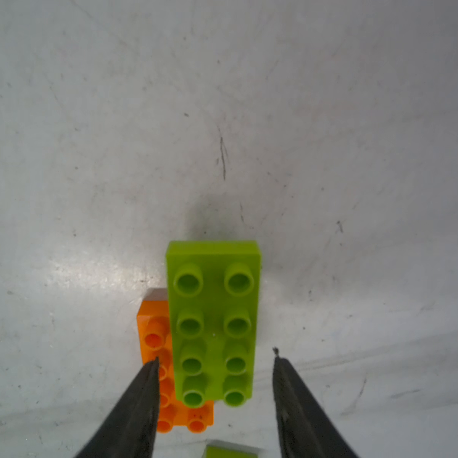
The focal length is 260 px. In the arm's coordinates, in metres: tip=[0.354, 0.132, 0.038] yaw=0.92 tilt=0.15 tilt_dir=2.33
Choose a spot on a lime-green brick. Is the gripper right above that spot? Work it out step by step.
Lime-green brick: pixel (213, 317)
Where the gripper would land: (219, 367)
Error right in the picture ~ -0.002 m
Error up in the picture ~ 0.021 m
Picture right, in the arm's axes = (cos(yaw), sin(yaw)) = (cos(0.92), sin(0.92)) = (0.606, 0.796)
Picture up, in the arm's axes = (-sin(yaw), cos(yaw)) = (-0.796, 0.606)
Move = error right * picture right + error up * picture up = -0.002 * (0.606, 0.796) + 0.021 * (-0.796, 0.606) = (-0.018, 0.011) m
New position = tip + move = (0.354, 0.132) + (-0.018, 0.011) = (0.336, 0.143) m
Distance to move = sqrt((-0.018)**2 + 0.011**2) = 0.021 m
Lined up (within 0.02 m)? 0.021 >= 0.02, so no
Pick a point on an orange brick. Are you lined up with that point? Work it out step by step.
Orange brick: pixel (153, 337)
Where the gripper would land: (219, 367)
Error right in the picture ~ -0.027 m
Error up in the picture ~ 0.006 m
Picture right, in the arm's axes = (cos(yaw), sin(yaw)) = (cos(0.92), sin(0.92)) = (0.606, 0.796)
Picture up, in the arm's axes = (-sin(yaw), cos(yaw)) = (-0.796, 0.606)
Move = error right * picture right + error up * picture up = -0.027 * (0.606, 0.796) + 0.006 * (-0.796, 0.606) = (-0.021, -0.018) m
New position = tip + move = (0.354, 0.132) + (-0.021, -0.018) = (0.333, 0.114) m
Distance to move = sqrt((-0.021)**2 + (-0.018)**2) = 0.028 m
Lined up (within 0.02 m)? 0.028 >= 0.02, so no
